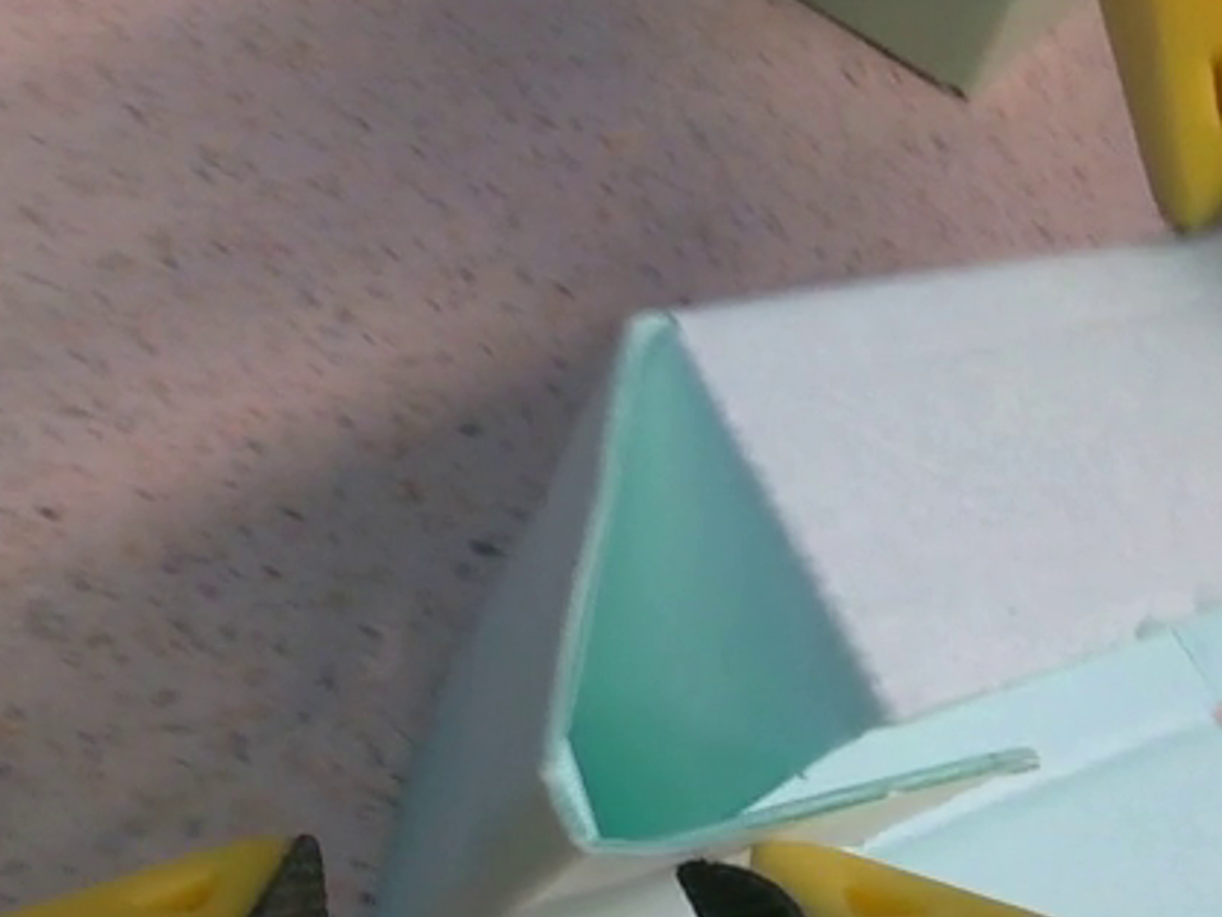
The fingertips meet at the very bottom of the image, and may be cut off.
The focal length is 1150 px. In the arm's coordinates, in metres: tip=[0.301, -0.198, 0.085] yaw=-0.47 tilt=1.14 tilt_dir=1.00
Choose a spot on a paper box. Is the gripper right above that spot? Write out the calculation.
Paper box: at (842, 514)
Spot straight below the gripper: (528, 901)
Offset right in the picture ≈ 0.020 m
Offset up in the picture ≈ 0.023 m
Picture right, in the arm's axes = (cos(yaw), sin(yaw)) = (cos(-0.47), sin(-0.47)) = (0.892, -0.453)
Picture up, in the arm's axes = (-sin(yaw), cos(yaw)) = (0.453, 0.892)
Move = offset right × picture right + offset up × picture up = 0.020 × (0.892, -0.453) + 0.023 × (0.453, 0.892) = (0.028, 0.011) m
Target = tip + move = (0.301, -0.198) + (0.028, 0.011) = (0.329, -0.187) m
Distance to move = √(0.028² + 0.011²) = 0.030 m
Lined up (within 0.02 m)? 0.030 ≥ 0.02, so no
